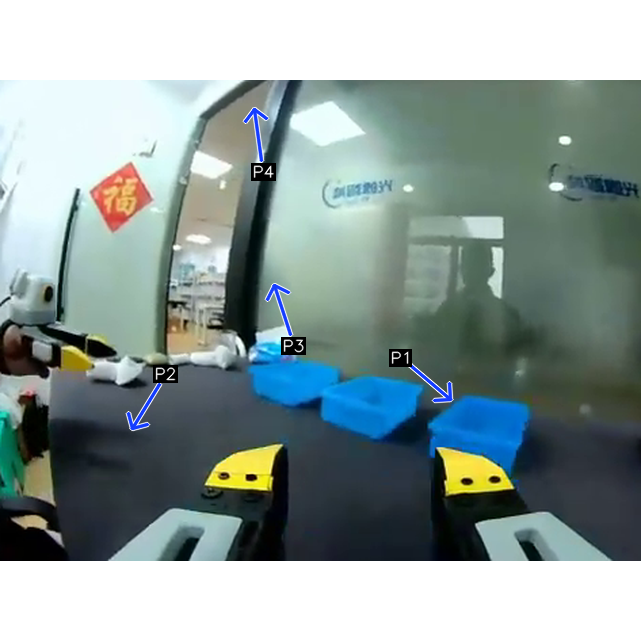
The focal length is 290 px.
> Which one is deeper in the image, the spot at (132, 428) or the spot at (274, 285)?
spot at (274, 285)
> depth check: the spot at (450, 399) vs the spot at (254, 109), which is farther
spot at (254, 109)
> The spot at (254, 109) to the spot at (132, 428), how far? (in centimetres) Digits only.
164
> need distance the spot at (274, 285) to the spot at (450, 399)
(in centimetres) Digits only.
67
